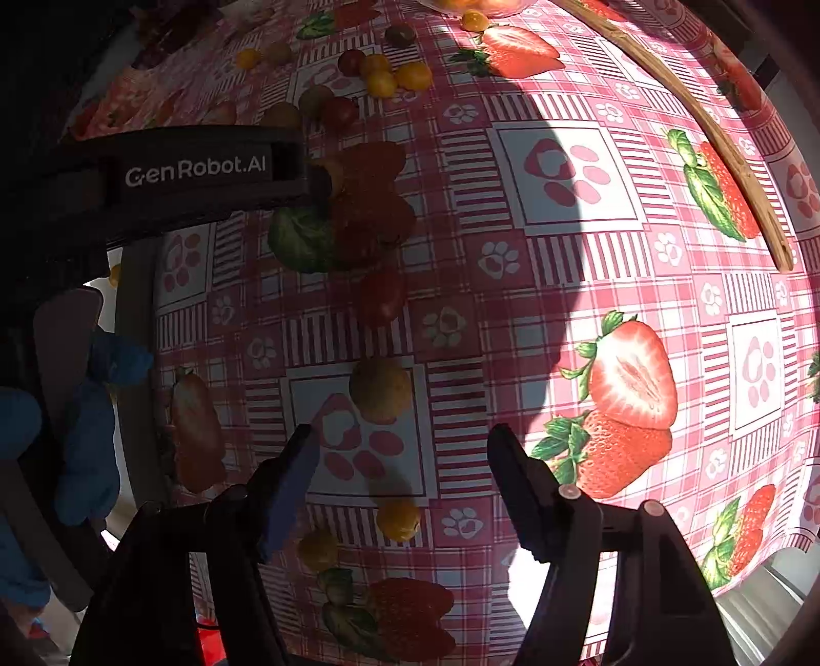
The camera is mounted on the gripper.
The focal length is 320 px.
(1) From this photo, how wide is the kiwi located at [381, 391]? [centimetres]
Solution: About 2.5 cm
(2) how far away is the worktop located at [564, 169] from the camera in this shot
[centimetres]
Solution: About 12.7 cm
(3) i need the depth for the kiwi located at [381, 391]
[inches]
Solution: About 4.8 in
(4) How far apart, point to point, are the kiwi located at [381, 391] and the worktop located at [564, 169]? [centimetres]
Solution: About 14.2 cm
